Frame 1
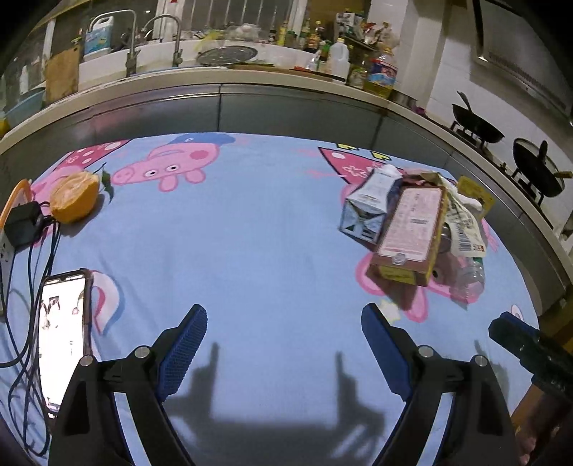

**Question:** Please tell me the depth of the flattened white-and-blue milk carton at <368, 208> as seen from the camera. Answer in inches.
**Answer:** 8.2 inches

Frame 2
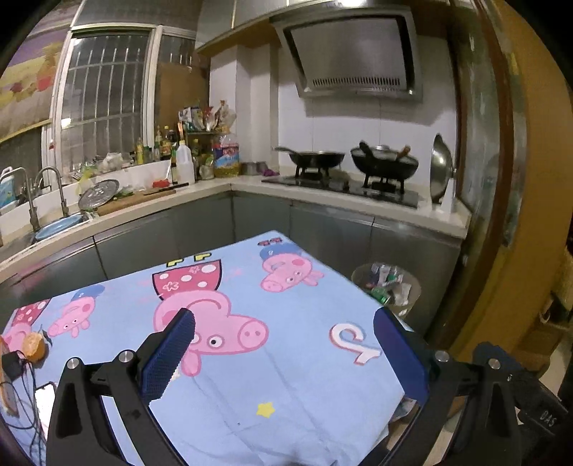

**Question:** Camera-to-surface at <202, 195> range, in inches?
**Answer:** 39.4 inches

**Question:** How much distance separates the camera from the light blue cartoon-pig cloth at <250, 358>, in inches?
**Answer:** 13.4 inches

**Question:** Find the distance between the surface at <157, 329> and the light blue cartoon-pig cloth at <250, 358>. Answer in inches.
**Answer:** 8.0 inches

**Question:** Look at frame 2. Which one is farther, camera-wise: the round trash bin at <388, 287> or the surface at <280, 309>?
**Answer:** The round trash bin at <388, 287>

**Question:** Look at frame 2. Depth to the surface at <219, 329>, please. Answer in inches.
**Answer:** 15.5 inches

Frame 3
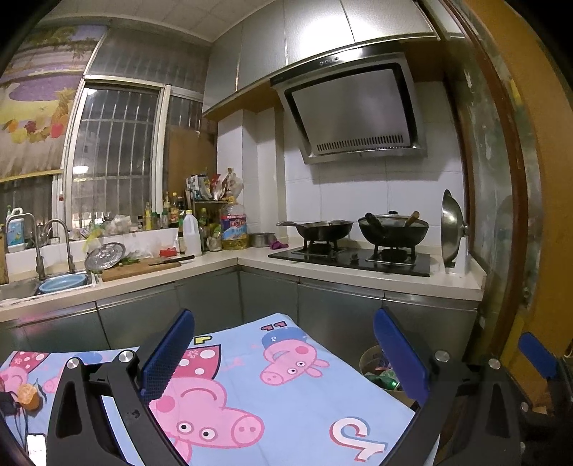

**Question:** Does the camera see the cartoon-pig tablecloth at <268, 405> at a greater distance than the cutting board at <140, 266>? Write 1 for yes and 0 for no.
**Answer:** 0

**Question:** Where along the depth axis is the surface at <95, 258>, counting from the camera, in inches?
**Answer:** 33.9 inches

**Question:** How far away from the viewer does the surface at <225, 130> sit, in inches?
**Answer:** 60.2 inches

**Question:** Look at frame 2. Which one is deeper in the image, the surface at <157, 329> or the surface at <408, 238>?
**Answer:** The surface at <408, 238>

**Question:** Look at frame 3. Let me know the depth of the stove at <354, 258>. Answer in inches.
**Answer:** 35.1 inches

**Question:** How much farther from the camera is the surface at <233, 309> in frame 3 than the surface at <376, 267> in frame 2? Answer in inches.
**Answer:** 21.1 inches

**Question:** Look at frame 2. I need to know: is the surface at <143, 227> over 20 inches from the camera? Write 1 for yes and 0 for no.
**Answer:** 1

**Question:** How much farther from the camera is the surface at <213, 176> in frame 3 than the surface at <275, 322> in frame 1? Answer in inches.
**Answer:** 53.7 inches

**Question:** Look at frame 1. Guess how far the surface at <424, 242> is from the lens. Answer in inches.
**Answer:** 6.8 inches

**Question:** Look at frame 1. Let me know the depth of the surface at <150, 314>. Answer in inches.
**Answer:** 5.8 inches

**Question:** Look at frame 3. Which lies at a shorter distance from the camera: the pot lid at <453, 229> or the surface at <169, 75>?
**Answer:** The pot lid at <453, 229>

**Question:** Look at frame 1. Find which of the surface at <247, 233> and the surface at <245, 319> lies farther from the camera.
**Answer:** The surface at <247, 233>

